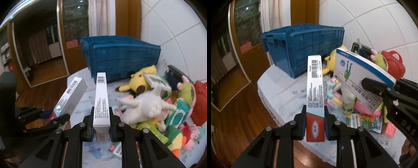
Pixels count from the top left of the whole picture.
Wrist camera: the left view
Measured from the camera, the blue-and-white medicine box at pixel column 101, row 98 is 11 cm away.
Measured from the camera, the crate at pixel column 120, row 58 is 41 cm away.
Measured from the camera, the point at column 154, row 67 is 43 cm away.
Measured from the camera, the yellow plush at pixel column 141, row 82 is 39 cm away.
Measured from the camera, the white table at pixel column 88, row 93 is 51 cm away.
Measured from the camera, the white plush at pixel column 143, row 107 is 23 cm away.
